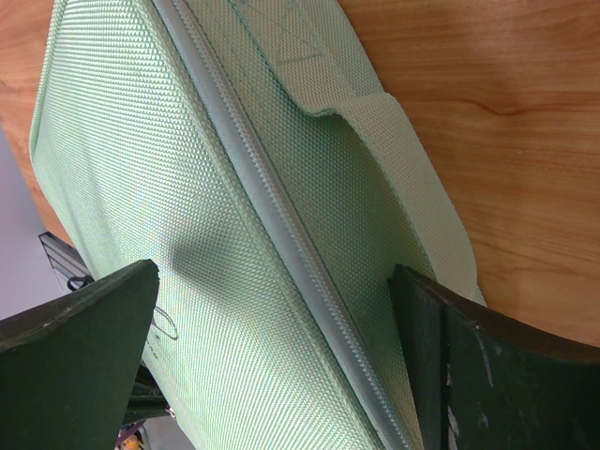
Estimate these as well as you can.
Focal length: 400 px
Pixel (x=191, y=170) appears at a camera distance of 12.5 centimetres.
Looking through the camera, pixel (x=452, y=66) is about 15.6 centimetres away.
Pixel (x=381, y=99) is more remote from the camera than pixel (x=40, y=417) by 6.5 centimetres.
The straight-line distance between pixel (x=191, y=170) and pixel (x=452, y=66) is 10.8 centimetres.
Looking through the camera, pixel (x=339, y=94) is about 13.5 centimetres away.
Of pixel (x=366, y=411) and pixel (x=497, y=69), the one nearer the lens is pixel (x=366, y=411).
